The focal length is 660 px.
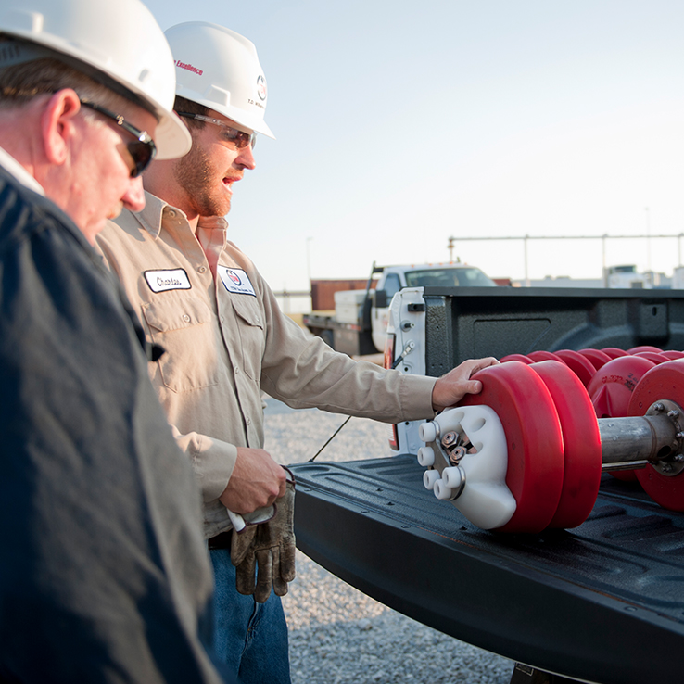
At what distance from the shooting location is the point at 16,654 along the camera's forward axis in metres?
0.72

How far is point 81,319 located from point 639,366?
8.67ft

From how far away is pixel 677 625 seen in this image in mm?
1543

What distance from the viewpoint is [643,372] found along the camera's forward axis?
113 inches

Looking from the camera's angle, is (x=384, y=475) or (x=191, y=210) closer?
(x=191, y=210)

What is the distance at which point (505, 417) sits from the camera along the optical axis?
212 centimetres

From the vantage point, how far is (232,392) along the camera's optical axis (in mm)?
2188

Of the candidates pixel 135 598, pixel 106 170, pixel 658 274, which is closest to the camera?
pixel 135 598

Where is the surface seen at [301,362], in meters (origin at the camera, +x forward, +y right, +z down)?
(2.61, -0.16, 0.08)

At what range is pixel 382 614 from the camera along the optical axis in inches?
160

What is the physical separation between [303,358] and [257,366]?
242mm

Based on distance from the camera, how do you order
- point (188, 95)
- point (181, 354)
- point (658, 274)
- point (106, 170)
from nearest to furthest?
point (106, 170) < point (181, 354) < point (188, 95) < point (658, 274)

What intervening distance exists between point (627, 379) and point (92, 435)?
8.63 ft

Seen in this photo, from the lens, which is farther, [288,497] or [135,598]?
[288,497]

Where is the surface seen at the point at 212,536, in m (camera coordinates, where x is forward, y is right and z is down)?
(2.07, -0.40, 0.61)

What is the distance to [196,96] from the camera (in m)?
2.42

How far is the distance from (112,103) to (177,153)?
0.53 m

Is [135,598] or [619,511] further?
[619,511]

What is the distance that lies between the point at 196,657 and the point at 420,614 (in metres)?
1.55

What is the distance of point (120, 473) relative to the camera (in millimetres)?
773

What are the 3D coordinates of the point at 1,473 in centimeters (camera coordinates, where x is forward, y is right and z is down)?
(74, -38, 15)

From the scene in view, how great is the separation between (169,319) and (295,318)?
75.7ft

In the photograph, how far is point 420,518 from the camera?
2488mm
